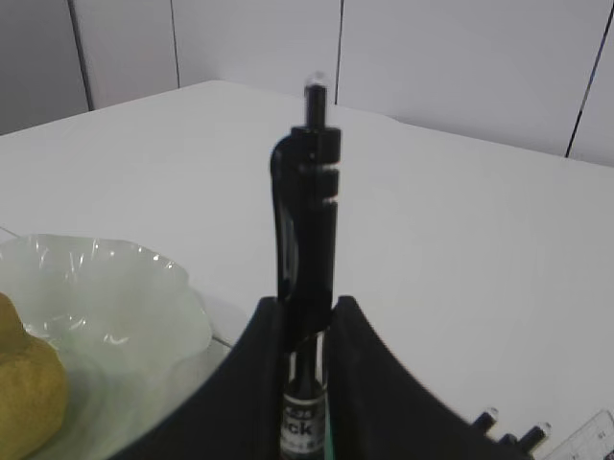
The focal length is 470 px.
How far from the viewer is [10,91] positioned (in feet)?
3.542

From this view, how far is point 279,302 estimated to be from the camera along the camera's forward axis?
0.365 ft

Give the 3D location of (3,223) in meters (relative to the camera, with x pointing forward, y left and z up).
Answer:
(0.468, 0.302, -0.012)

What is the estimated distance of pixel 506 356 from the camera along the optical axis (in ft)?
1.101

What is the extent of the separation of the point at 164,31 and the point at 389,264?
83.6 cm

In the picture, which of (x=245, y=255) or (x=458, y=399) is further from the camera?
(x=245, y=255)

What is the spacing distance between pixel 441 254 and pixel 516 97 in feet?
1.285

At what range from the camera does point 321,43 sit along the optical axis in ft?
2.781

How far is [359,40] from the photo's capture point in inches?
31.89

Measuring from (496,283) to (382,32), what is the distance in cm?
51.8

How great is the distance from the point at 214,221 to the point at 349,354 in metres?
0.416

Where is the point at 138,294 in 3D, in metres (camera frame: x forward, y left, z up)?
(0.333, 0.120, -0.059)

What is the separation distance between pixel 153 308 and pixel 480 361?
229 millimetres

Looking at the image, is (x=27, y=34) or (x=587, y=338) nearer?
(x=587, y=338)

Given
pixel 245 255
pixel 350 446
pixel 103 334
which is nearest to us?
pixel 350 446

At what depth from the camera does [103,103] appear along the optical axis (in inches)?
49.25

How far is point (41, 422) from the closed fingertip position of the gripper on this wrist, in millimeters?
197

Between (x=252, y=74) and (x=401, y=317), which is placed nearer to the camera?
(x=401, y=317)

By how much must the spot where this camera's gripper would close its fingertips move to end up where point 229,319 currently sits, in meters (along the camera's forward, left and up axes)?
(0.237, 0.059, -0.057)

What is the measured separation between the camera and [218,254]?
0.436 metres

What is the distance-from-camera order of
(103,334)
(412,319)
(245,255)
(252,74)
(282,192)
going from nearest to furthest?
(282,192) < (103,334) < (412,319) < (245,255) < (252,74)

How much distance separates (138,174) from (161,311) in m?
0.313

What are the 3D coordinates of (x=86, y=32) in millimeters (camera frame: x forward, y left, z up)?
(1162, 544, 439)

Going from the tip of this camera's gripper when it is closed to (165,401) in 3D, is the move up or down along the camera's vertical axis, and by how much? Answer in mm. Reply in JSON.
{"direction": "down", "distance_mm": 89}

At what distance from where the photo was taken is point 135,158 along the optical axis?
0.631 meters

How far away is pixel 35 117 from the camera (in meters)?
1.147

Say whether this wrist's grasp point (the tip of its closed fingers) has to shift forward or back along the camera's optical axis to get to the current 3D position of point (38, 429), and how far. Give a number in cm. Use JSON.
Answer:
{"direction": "forward", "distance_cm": 11.8}
